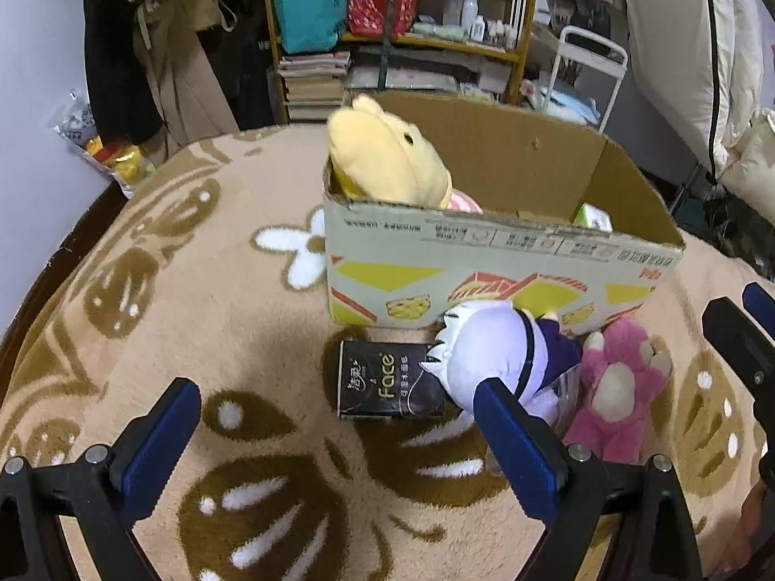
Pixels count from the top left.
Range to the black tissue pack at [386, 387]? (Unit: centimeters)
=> 19.5 centimeters
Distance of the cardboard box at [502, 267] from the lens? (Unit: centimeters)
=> 17.0 centimeters
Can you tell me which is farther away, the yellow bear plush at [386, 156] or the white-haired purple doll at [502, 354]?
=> the white-haired purple doll
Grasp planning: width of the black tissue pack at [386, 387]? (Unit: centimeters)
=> 6.1 centimeters
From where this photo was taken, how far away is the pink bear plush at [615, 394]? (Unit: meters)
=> 0.165 meters
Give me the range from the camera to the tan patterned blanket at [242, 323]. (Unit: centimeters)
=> 24.3 centimeters
